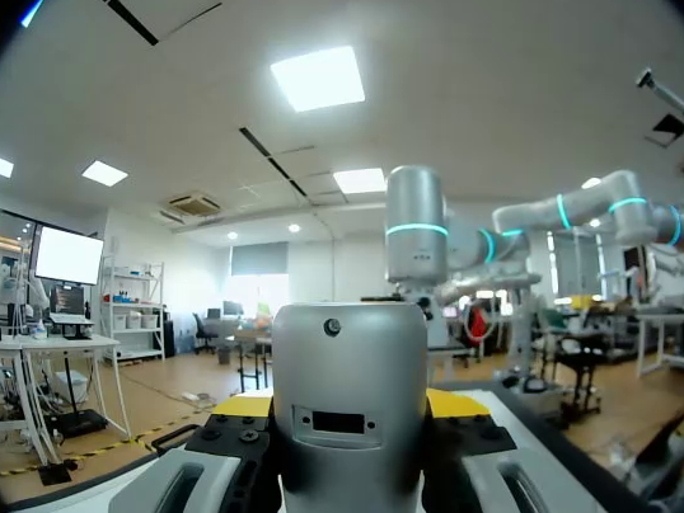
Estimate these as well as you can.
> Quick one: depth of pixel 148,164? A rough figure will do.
248 cm or so.
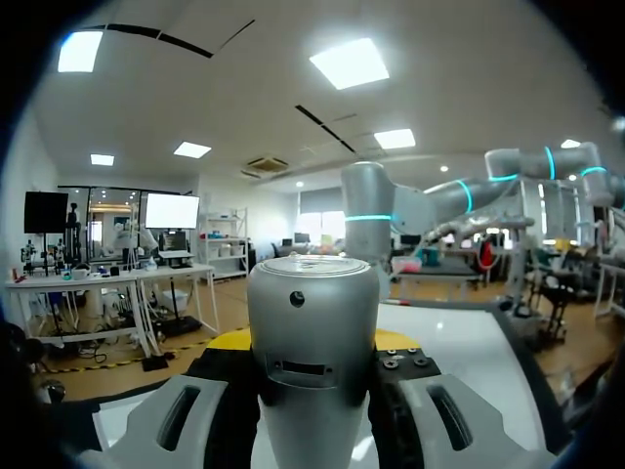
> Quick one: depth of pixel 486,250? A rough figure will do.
302 cm or so.
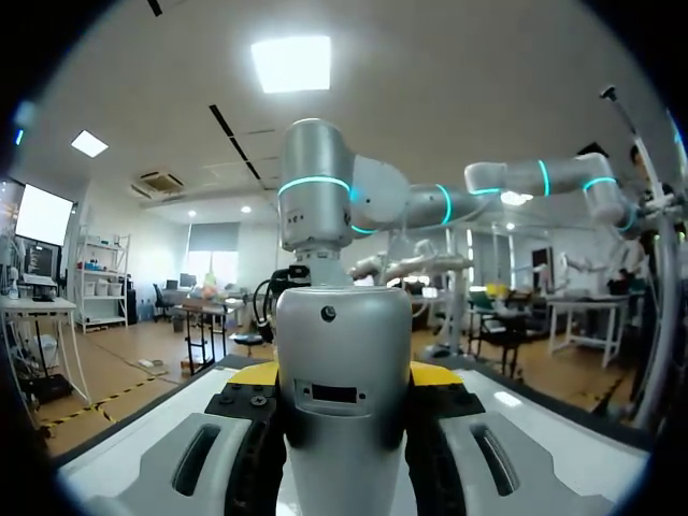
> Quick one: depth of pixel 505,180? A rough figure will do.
46 cm or so.
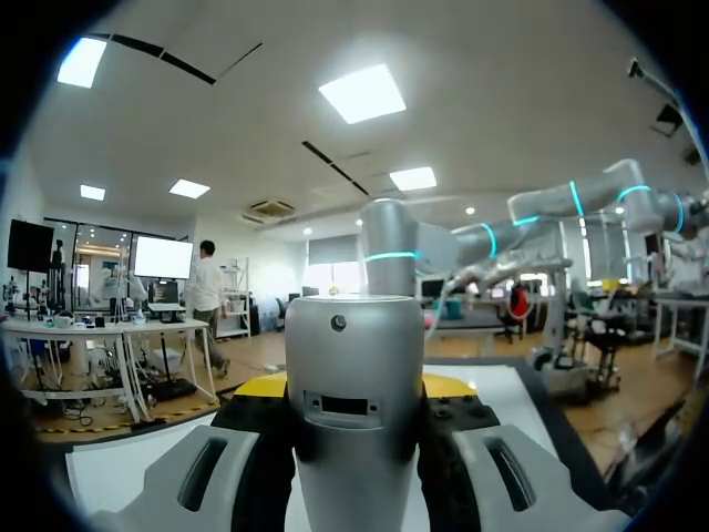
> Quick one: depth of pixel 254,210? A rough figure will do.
411 cm or so.
